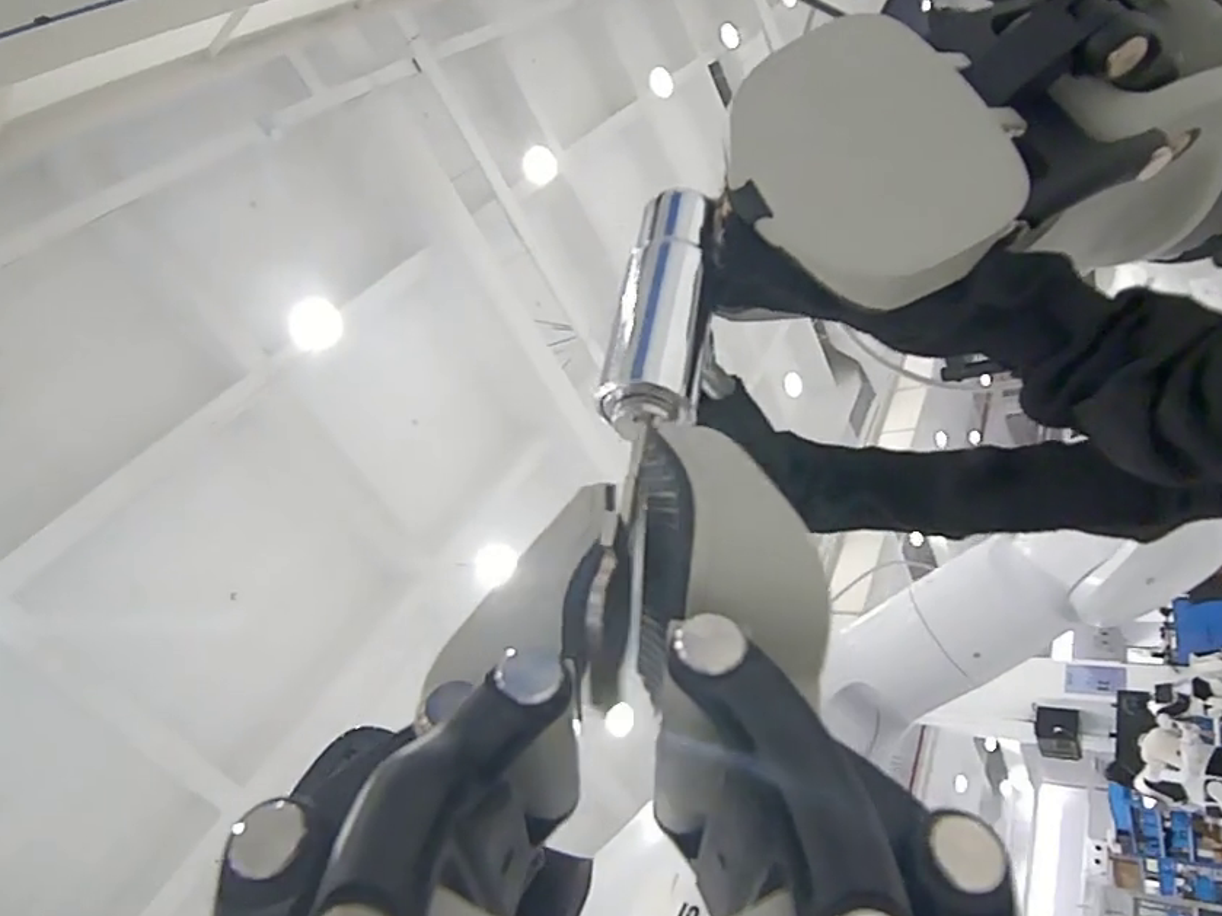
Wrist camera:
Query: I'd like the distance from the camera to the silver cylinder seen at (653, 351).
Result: Approximately 0.12 metres.
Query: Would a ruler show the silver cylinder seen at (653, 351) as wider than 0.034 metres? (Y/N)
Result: N
